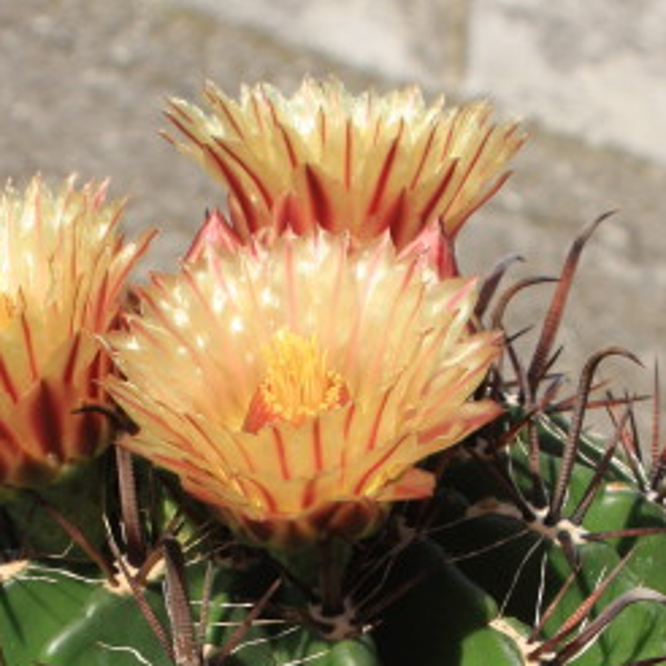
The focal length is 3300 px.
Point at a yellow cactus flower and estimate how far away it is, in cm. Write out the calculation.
Location: (301, 383)
Endpoints: (115, 391), (488, 369)
Span in the image = sqrt((488 - 115)^2 + (391 - 369)^2) = 374 px
Actual span ≈ 5.2 cm
Distance = focal length * actual span / span in the image = 3300 * 5.2 / 374 = 45.9 cm
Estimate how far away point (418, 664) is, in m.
0.493
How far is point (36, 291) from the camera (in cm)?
48.1
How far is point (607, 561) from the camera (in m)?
0.505
